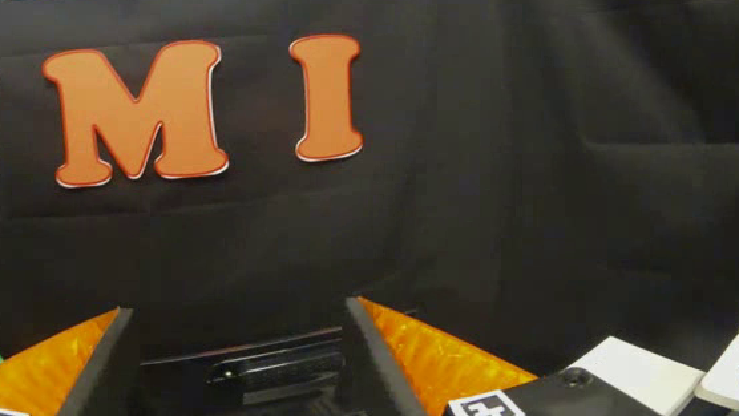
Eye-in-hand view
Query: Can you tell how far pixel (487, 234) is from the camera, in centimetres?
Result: 127.9cm.
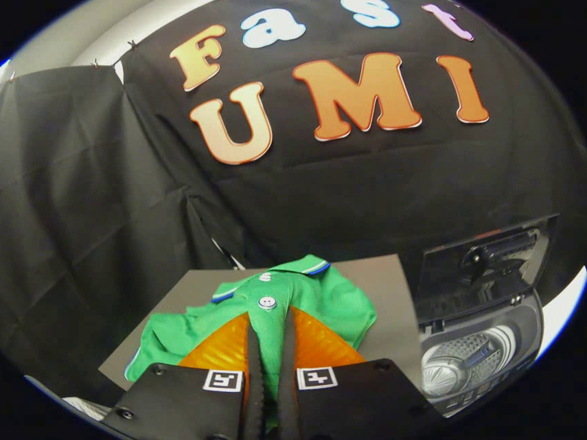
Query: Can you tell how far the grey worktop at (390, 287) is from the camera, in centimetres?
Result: 24.5cm.
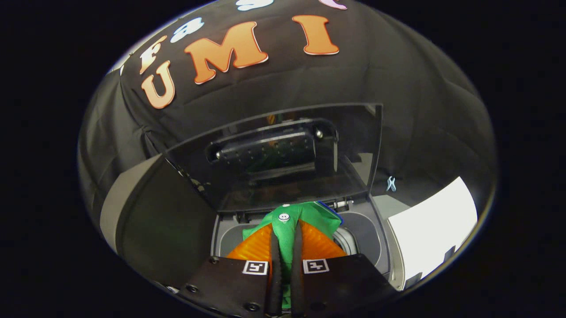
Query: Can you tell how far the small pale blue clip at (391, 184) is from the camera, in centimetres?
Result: 89.4cm.
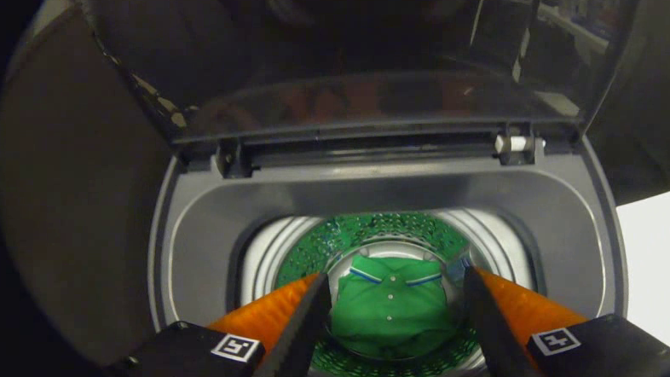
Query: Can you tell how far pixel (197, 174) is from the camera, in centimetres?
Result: 25.5cm.
